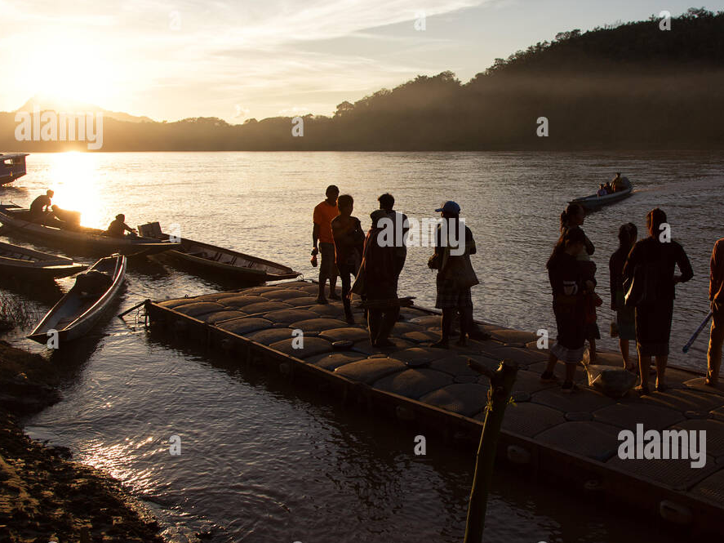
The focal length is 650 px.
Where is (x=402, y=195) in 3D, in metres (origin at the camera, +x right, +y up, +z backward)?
(3.67, 6.70, -57.00)

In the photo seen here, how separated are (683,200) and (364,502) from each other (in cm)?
4474

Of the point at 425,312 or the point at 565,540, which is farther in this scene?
the point at 425,312

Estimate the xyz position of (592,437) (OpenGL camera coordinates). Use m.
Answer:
(2.78, -1.99, -7.55)

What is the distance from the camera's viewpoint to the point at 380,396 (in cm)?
1004

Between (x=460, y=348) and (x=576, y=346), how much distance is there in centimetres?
301

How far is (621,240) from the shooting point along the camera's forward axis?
8946mm

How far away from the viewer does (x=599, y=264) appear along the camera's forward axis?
2485cm

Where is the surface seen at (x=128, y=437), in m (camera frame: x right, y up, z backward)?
(-3.70, -2.65, -10.73)

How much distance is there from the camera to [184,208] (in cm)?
5422

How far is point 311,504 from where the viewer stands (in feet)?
27.4

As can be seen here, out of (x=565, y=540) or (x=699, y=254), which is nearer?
(x=565, y=540)

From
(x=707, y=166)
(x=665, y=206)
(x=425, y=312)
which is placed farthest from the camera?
(x=707, y=166)

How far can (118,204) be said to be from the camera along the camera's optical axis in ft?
204

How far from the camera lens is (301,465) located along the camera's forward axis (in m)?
9.40

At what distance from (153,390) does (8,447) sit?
3543 mm

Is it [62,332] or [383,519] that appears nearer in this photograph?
[383,519]

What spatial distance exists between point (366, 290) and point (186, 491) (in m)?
4.11

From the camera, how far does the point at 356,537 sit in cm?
755

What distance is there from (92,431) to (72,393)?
7.09 ft

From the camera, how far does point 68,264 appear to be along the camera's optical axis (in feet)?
74.8

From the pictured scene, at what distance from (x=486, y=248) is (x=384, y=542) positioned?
2317cm

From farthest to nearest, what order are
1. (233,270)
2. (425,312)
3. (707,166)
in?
(707,166)
(233,270)
(425,312)
